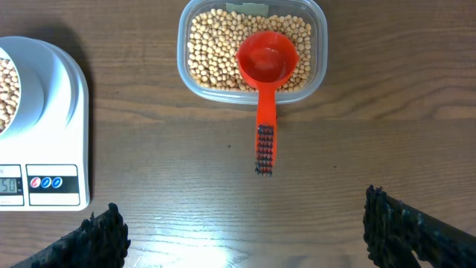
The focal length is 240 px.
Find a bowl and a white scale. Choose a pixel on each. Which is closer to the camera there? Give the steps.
Bowl: at (27, 115), depth ~ 26.1 cm
White scale: at (43, 153), depth ~ 30.6 cm
Depths: 26.1 < 30.6
Answer: bowl
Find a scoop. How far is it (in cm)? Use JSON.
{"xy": [266, 55], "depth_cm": 27.3}
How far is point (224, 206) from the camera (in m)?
0.325
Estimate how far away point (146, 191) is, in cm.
32.6
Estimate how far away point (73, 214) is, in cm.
32.6
